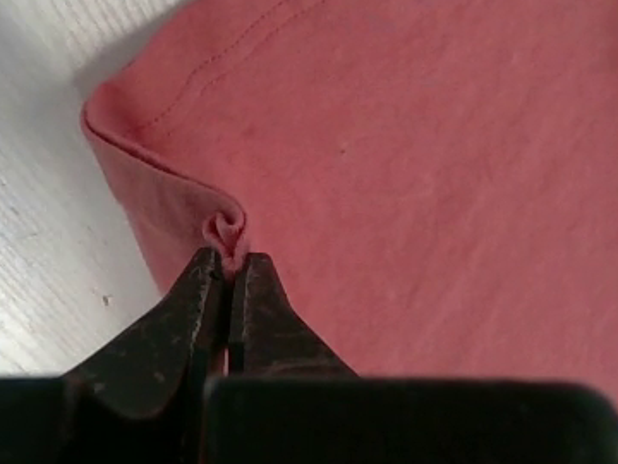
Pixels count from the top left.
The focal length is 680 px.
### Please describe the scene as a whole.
A dark two-fingered gripper is pinching the edge of a reddish piece of fabric with visible stitching near one edge. The fabric lies on a pale surface, which is visible on the left side of the view.

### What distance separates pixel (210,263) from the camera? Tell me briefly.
5.2 inches, roughly.

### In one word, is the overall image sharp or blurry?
Blurry

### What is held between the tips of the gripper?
A fold of reddish fabric

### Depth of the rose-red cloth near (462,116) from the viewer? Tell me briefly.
About 9.4 inches from the camera.

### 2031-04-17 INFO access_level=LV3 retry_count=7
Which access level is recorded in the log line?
The recorded access level is LV3.

